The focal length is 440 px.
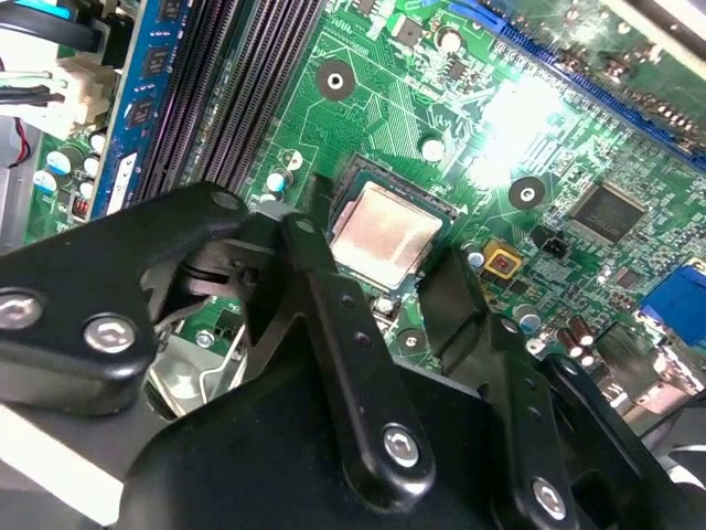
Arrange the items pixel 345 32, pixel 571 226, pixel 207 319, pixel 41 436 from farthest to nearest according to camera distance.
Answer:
pixel 207 319, pixel 571 226, pixel 345 32, pixel 41 436

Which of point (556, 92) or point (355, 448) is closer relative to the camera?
point (355, 448)

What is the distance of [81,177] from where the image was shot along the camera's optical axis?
148 mm

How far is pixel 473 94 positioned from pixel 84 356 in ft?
0.414

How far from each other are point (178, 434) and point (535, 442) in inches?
2.42

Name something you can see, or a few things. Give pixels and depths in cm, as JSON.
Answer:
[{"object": "socketed cpu", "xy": [381, 234], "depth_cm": 15.6}]

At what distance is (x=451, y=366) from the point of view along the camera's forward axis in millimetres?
124

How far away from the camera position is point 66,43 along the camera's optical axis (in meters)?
0.106

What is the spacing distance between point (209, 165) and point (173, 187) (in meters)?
0.015

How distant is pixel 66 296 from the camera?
6.4 cm

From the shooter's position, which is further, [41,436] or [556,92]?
[556,92]

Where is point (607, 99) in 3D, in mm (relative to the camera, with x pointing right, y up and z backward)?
(76, 48, -128)

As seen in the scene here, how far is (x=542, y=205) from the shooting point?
0.153m

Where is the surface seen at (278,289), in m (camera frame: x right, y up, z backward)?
(-0.018, -0.007, -0.107)

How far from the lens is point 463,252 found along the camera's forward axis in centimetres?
15.8

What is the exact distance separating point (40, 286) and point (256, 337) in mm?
49

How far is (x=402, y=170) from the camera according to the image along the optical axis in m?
0.150

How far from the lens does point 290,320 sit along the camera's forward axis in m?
0.091
